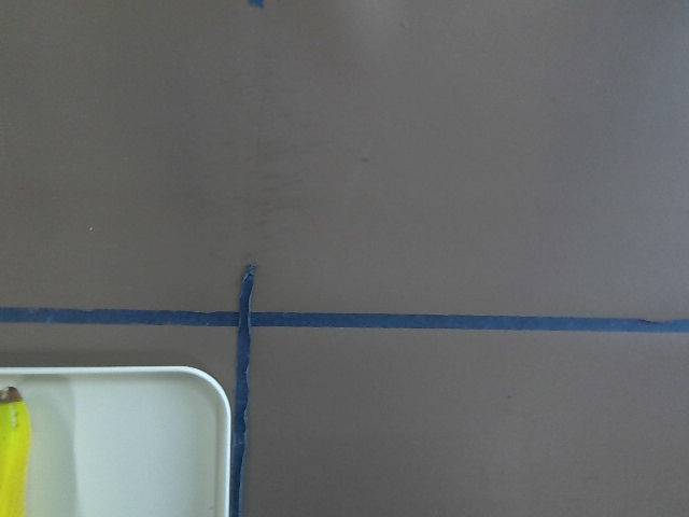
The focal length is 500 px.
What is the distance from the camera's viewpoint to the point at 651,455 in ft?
1.232

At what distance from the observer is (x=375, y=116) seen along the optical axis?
34.1 centimetres

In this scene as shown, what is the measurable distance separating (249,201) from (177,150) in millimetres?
57

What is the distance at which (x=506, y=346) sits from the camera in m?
0.359

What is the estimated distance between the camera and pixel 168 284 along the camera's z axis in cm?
33.2

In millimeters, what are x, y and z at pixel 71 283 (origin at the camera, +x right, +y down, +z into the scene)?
(-178, 15, 325)

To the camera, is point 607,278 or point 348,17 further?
point 607,278

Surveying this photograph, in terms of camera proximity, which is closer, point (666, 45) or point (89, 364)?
point (89, 364)

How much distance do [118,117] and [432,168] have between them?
21.0cm

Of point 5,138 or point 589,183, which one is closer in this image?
point 5,138

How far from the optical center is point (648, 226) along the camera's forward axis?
1.204 feet

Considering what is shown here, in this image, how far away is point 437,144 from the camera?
0.347 metres

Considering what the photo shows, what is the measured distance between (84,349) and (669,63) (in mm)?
455

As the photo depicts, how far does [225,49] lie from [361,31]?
0.299ft

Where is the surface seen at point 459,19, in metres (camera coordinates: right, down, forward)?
(0.078, -0.166, 0.344)

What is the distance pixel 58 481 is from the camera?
12.92 inches

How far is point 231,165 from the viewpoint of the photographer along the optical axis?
33.2cm

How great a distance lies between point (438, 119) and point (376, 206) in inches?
2.93

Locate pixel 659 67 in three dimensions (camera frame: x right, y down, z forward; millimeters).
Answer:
(228, -141, 361)

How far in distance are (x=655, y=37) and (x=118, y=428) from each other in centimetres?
46.4

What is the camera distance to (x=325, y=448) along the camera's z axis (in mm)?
348
